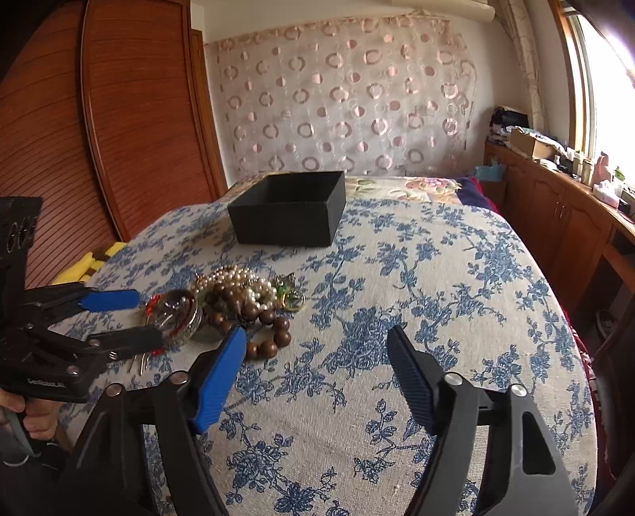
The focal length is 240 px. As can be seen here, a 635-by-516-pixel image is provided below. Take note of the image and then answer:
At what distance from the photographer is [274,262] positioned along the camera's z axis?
272 millimetres

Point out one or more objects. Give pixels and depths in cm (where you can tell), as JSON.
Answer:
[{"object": "bed", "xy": [412, 185], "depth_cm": 121.6}, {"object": "pearl string", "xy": [233, 280]}, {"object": "yellow plush toy", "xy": [89, 264]}, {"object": "open black box", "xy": [288, 207], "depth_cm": 26.3}, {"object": "wooden wardrobe", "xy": [119, 119]}, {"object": "silver bangle", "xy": [179, 312]}]

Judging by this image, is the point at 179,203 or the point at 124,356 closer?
the point at 124,356

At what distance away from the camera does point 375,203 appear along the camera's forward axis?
373 mm

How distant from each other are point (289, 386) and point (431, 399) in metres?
0.112

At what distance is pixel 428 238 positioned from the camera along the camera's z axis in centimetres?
27.8

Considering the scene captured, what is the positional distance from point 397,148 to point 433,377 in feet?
7.065

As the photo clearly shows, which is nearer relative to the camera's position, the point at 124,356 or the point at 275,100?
the point at 124,356

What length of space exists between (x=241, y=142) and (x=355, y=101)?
44.63 inches

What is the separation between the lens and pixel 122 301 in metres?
0.165

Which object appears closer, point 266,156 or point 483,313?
point 483,313

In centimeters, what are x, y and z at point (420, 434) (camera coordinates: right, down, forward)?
(6.3, 10.1, 11.3)

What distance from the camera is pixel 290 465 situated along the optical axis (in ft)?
0.354

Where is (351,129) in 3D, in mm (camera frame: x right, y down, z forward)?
(297, -1168, 1822)

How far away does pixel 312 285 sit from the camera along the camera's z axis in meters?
0.235

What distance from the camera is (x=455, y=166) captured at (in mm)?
1741

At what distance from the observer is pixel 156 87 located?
0.743 metres

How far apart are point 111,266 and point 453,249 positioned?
53.9cm
